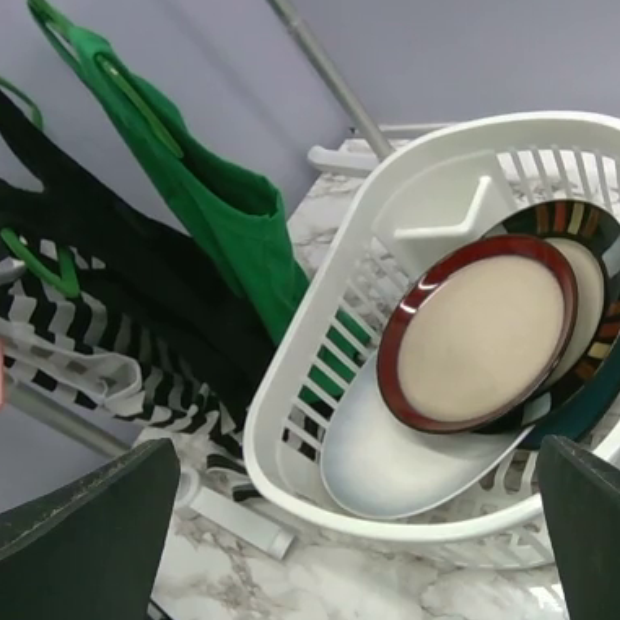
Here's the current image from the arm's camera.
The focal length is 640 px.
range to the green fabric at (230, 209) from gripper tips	0.445 m
